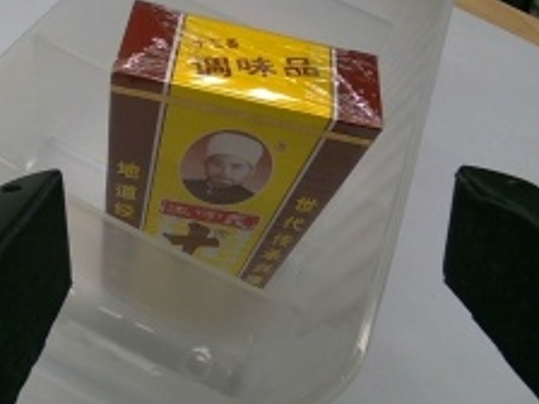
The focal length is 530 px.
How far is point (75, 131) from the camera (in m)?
0.229
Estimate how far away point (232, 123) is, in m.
0.115
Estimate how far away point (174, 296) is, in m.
0.178
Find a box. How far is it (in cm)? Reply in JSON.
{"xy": [244, 128], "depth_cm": 11.5}
